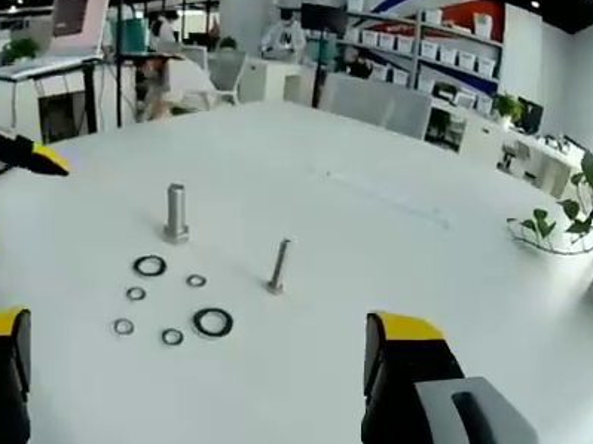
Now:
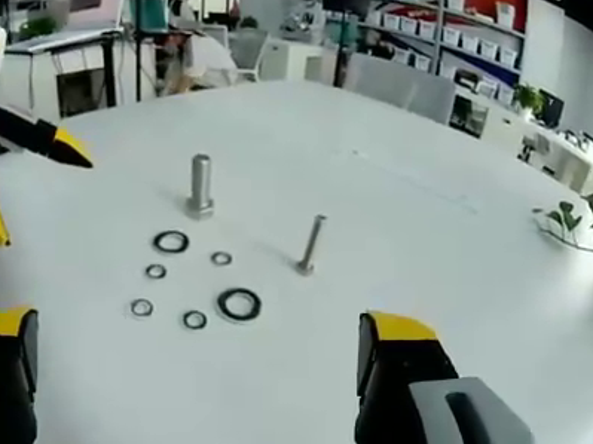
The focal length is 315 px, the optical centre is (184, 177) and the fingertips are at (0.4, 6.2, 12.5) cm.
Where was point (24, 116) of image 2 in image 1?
[4, 133]
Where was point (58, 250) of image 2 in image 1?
[43, 270]
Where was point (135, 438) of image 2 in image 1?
out of view
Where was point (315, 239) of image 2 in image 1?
[282, 261]
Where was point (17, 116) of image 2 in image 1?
out of view
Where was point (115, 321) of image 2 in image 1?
[98, 339]
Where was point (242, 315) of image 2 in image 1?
[215, 332]
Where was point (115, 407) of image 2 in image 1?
[99, 419]
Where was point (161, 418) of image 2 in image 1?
[142, 428]
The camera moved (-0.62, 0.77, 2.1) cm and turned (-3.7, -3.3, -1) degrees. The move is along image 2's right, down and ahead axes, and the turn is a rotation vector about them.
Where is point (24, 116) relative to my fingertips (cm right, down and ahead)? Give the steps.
In image 1: (4, 133)
Lens distortion: too large to triangulate
Depth ~ 25.6 cm
Right of the camera ~ -14.6 cm
Down from the camera ~ -5.6 cm
From the fingertips = (right, down, depth) - fingertips = (-14.6, -5.6, 25.6) - (0.4, 6.2, 12.5) = (-15.0, -11.8, 13.1) cm
Between the fingers? no
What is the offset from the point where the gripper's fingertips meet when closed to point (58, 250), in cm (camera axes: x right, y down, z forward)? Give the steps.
In image 1: (43, 270)
Lens distortion: too large to triangulate
Depth ~ 28.1 cm
Right of the camera ~ -12.2 cm
Down from the camera ~ 7.0 cm
From the fingertips = (right, down, depth) - fingertips = (-12.2, 7.0, 28.1) - (0.4, 6.2, 12.5) = (-12.6, 0.8, 15.6) cm
Between the fingers? no
